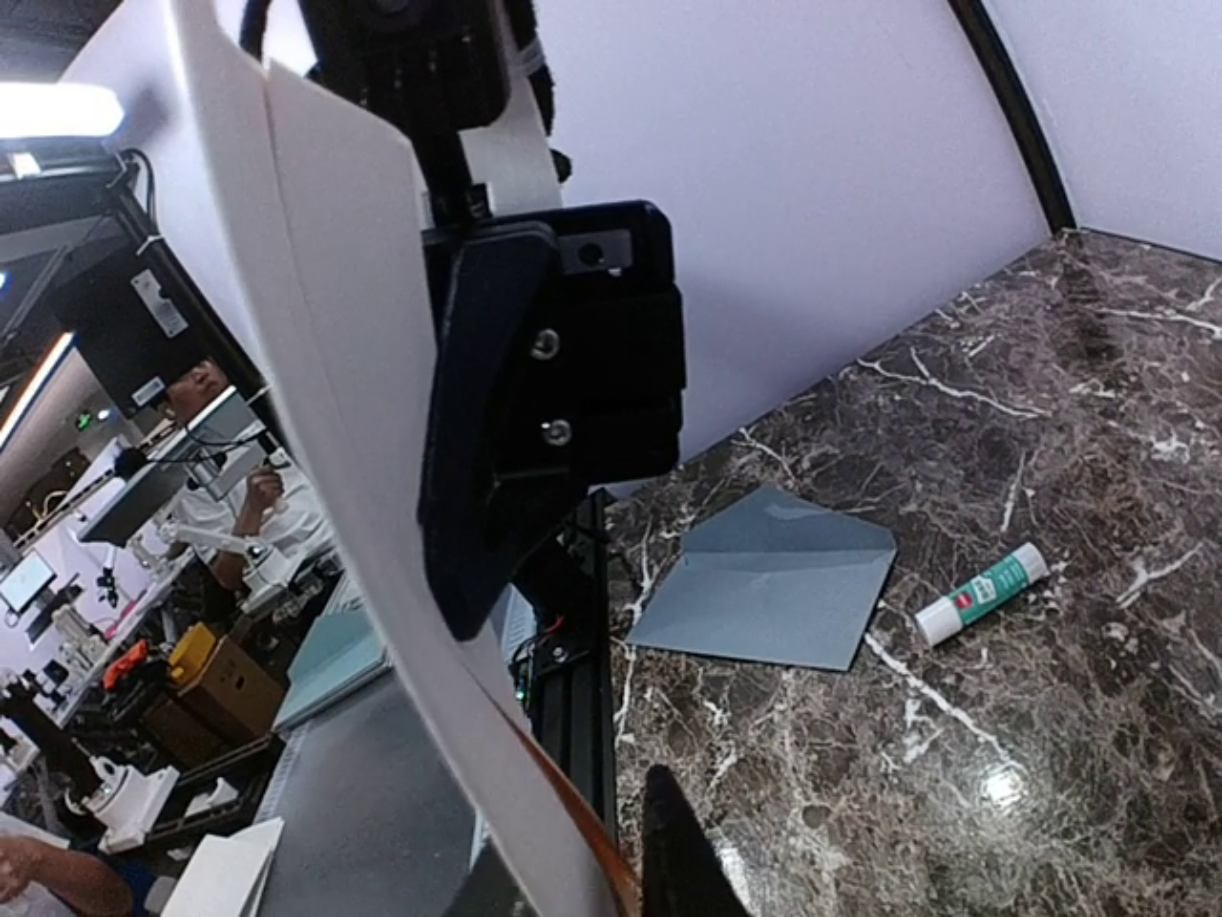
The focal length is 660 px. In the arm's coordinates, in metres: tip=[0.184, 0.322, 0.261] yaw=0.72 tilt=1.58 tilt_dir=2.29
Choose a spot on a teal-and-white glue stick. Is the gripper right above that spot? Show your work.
Teal-and-white glue stick: at (1007, 577)
Going straight down, the gripper lands at: (595, 792)
Error right in the picture ≈ 0.147 m
Error up in the picture ≈ 0.216 m
Picture right, in the arm's axes = (cos(yaw), sin(yaw)) = (cos(0.72), sin(0.72)) = (0.752, 0.659)
Picture up, in the arm's axes = (-sin(yaw), cos(yaw)) = (-0.659, 0.752)
Move = error right * picture right + error up * picture up = 0.147 * (0.752, 0.659) + 0.216 * (-0.659, 0.752) = (-0.032, 0.259) m
Goal = tip + move = (0.184, 0.322) + (-0.032, 0.259) = (0.152, 0.581) m
Length of the move = sqrt((-0.032)^2 + 0.259^2) = 0.261 m
Lined up (within 0.02 m)? 0.261 >= 0.02, so no
